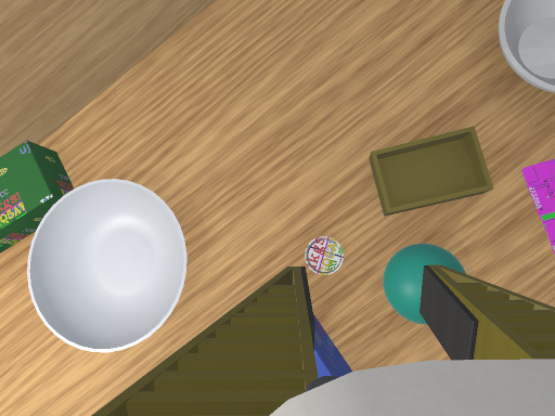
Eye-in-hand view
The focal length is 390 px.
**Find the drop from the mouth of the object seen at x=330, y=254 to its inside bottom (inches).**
0.4

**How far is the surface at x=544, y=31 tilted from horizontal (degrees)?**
0

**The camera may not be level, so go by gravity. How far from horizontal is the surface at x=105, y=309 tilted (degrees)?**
29

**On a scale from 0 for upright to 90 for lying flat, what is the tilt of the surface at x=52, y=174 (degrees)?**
0

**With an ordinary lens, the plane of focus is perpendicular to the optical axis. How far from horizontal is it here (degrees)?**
11

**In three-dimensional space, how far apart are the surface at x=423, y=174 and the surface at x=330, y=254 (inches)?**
4.5

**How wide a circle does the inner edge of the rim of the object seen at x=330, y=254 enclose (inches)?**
1.3

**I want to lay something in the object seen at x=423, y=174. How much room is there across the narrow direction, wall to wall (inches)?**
2.0

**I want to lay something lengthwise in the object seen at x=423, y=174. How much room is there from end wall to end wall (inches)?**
3.3

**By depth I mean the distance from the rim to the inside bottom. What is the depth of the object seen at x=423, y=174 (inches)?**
0.8

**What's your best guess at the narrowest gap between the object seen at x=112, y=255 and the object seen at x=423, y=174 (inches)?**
7.2

